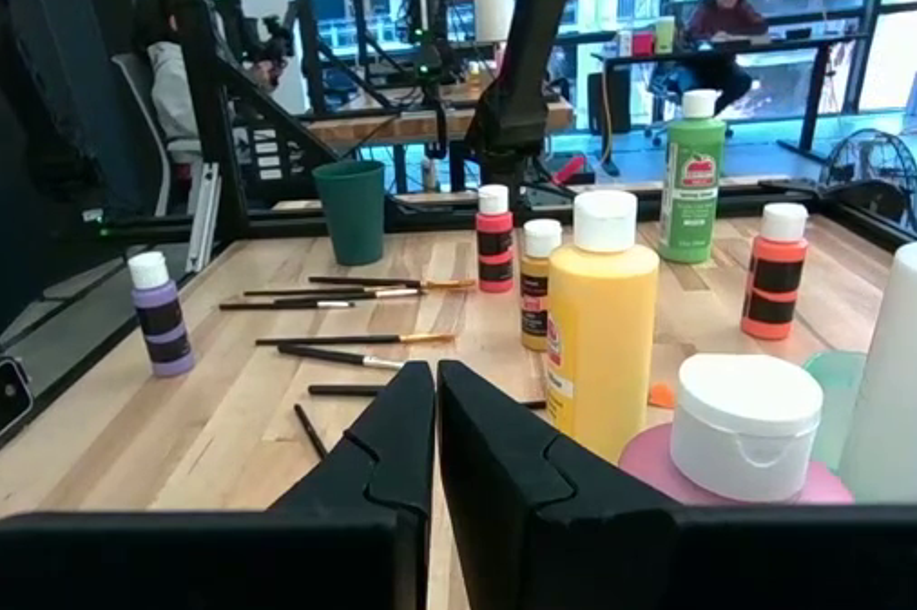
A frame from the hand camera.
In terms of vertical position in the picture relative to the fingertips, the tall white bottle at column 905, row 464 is further down.
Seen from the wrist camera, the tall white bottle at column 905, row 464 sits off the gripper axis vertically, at 4.0 in down.
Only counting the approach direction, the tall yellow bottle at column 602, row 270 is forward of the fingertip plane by 5.9 in.
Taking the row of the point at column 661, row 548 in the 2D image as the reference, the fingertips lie above it.
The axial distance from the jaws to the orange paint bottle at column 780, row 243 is 12.2 in.
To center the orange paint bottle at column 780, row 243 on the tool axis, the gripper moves 10.6 in right and 2.3 in down.
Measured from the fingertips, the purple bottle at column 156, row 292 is 15.6 in away.
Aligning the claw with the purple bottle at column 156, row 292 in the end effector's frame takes 7.5 in left and 4.1 in down.
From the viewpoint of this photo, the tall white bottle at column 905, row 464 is 9.9 in away.
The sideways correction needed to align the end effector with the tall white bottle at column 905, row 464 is 8.3 in right.
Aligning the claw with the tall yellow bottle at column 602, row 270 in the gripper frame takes 3.3 in right and 1.0 in down.
